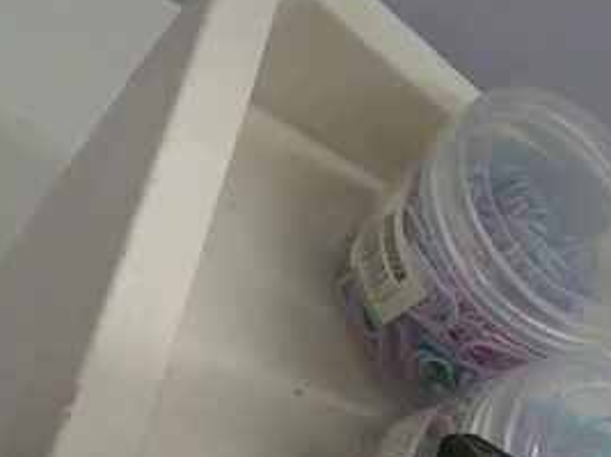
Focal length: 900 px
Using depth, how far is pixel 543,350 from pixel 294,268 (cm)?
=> I'd say 5.9 centimeters.
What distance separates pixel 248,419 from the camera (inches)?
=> 7.2 inches from the camera.
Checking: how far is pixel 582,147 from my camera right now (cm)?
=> Looks like 20.4 centimeters.
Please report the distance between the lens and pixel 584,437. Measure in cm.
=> It's about 16.7 centimeters away.
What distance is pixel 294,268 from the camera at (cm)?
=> About 20.7 centimeters from the camera.
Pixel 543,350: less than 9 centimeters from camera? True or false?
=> false
